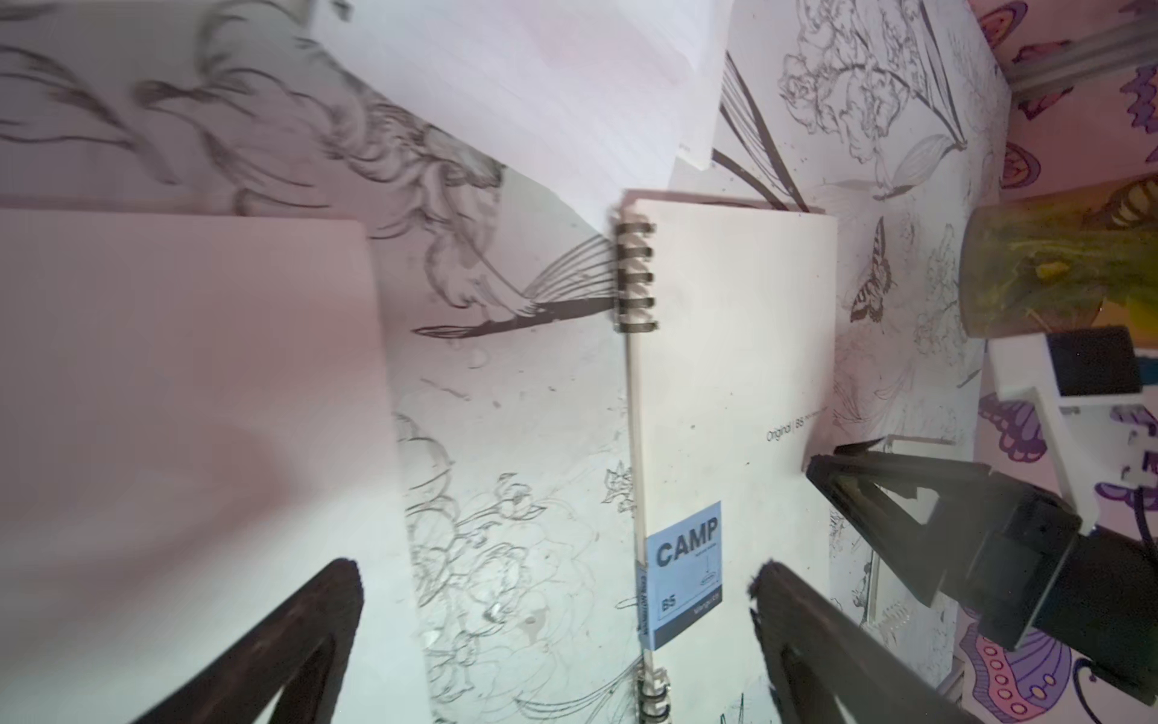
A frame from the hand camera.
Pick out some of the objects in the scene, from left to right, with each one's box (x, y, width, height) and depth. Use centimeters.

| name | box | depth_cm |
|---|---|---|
| white paper sheet | [0, 211, 431, 513] | 10.1 |
| white paper sheet | [310, 0, 413, 230] | 15.6 |
| white spiral notebook | [616, 199, 221, 523] | 21.2 |

